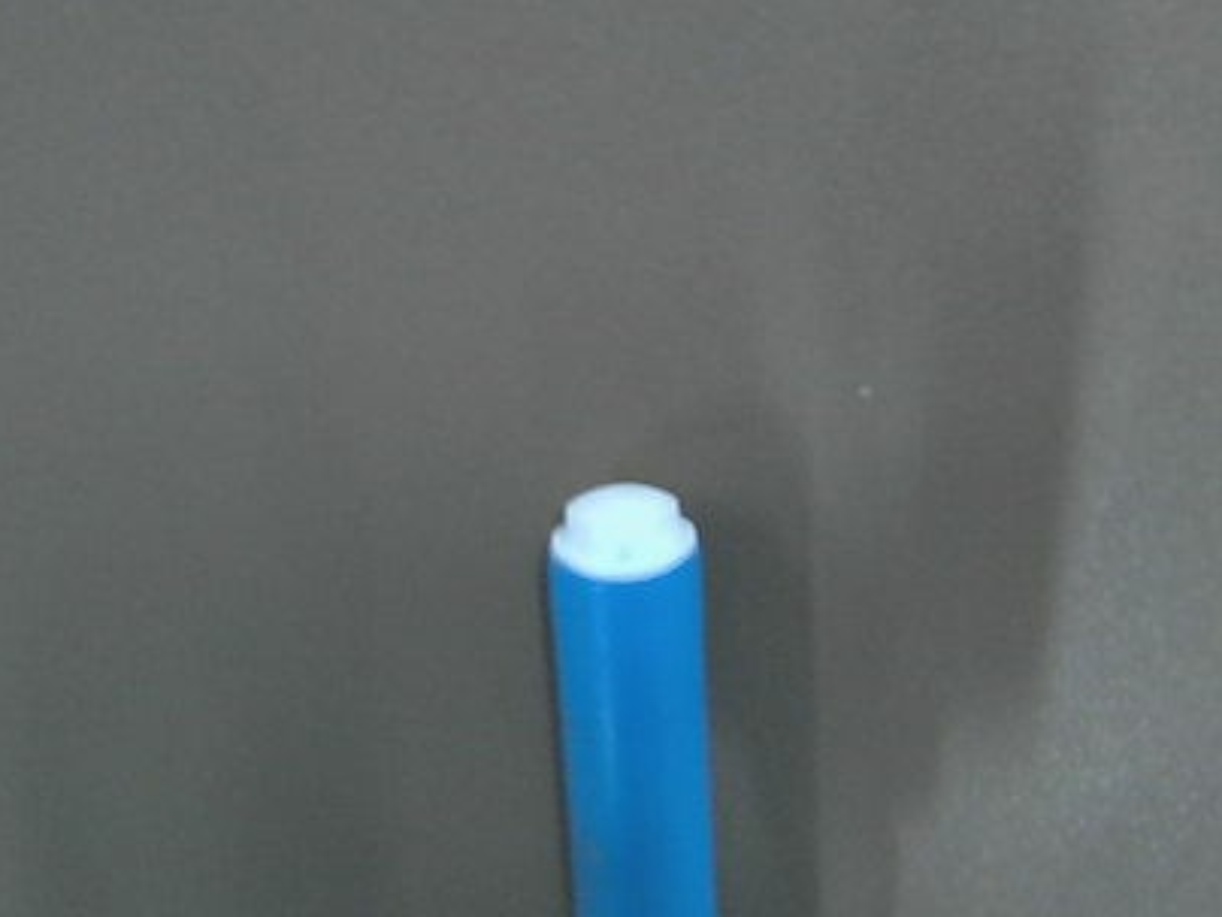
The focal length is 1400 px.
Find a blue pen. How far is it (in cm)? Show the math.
Position in the image: (624, 555)
Opposite edges: (564, 777), (709, 771)
Apparent size = √((709 - 564)² + (777 - 771)²) = 145 px
Real size ≈ 1.6 cm
Depth = focal length · real size / apparent size = 1400 · 1.6 / 145 = 15.4 cm
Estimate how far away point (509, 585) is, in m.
0.160
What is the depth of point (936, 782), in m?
0.161
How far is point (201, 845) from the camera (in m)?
0.171
